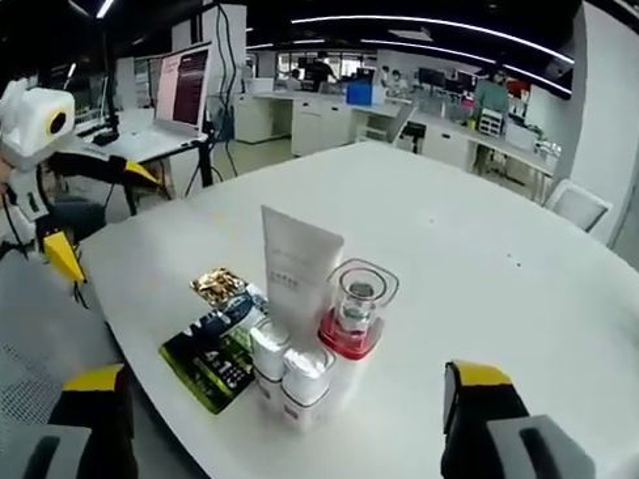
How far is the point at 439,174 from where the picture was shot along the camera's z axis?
0.873 meters

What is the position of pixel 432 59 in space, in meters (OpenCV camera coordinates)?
(2.435, -3.674, 4.462)

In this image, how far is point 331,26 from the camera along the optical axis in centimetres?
443.7

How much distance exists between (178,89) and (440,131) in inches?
81.46

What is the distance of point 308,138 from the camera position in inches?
114.82

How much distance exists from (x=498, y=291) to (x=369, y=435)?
0.331 metres

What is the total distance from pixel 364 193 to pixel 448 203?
0.763 ft

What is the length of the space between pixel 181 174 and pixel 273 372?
7.110 ft

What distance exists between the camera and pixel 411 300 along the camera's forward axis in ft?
1.220

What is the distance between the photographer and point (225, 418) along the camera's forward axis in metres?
0.212

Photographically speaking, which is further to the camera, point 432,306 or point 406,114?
point 406,114

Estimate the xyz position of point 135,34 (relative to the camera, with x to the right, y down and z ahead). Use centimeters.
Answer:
(-49.9, -59.9, 49.0)

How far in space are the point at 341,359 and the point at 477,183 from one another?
934mm

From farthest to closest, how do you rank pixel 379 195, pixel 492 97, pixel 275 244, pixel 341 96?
1. pixel 341 96
2. pixel 492 97
3. pixel 379 195
4. pixel 275 244

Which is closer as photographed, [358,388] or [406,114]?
[358,388]

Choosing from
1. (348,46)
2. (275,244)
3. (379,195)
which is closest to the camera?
(275,244)

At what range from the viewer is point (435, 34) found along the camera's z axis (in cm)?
403.8

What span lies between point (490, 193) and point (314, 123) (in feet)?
7.674

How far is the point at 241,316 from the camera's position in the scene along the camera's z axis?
0.321 m

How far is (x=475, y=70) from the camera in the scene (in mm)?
4089

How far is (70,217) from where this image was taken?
1024 millimetres

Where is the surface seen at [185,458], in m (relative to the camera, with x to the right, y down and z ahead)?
(-0.116, 0.203, 0.171)

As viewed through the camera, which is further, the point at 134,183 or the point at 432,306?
the point at 432,306
